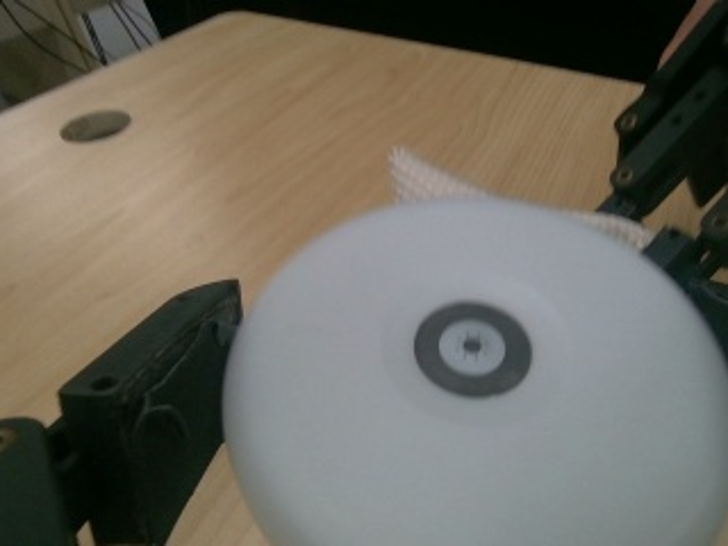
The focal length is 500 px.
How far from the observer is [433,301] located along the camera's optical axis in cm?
7.6

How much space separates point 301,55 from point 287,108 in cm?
10.3

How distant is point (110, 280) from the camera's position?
273 mm

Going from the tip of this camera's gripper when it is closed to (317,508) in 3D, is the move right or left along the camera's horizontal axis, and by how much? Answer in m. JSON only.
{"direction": "left", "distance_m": 0.025}

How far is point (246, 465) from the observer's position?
0.07 meters

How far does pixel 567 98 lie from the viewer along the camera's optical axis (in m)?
0.38

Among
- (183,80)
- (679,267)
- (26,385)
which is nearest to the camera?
(679,267)

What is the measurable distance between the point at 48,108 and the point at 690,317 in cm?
48.3

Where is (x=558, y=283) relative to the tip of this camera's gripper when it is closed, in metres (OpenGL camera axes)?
(0.011, 0.006, 0.037)

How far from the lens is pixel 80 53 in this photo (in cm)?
146.0

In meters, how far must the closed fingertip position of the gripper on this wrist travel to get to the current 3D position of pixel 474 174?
0.23

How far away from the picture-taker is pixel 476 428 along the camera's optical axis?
0.06 meters

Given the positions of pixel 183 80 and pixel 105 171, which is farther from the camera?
pixel 183 80

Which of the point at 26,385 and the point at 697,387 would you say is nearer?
the point at 697,387

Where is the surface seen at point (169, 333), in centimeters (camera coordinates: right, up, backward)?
(-2.8, -0.9, -7.4)

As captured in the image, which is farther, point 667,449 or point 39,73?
point 39,73

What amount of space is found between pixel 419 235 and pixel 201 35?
519mm

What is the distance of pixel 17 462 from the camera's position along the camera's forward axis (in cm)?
5.8

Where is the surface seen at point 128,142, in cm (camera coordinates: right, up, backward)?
(-17.0, 9.5, -37.5)

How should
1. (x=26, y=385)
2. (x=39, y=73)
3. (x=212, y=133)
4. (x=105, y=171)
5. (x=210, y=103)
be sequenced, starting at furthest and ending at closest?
1. (x=39, y=73)
2. (x=210, y=103)
3. (x=212, y=133)
4. (x=105, y=171)
5. (x=26, y=385)

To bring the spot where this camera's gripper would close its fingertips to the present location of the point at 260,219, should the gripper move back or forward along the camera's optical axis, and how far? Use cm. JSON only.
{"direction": "forward", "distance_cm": 19.0}

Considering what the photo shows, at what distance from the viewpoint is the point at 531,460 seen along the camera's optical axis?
59 mm

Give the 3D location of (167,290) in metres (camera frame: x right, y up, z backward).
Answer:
(-0.101, -0.009, -0.266)

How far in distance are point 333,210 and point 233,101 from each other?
17.1 cm

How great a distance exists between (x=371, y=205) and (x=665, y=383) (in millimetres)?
248

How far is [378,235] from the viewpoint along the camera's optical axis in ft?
0.30

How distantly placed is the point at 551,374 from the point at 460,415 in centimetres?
1.4
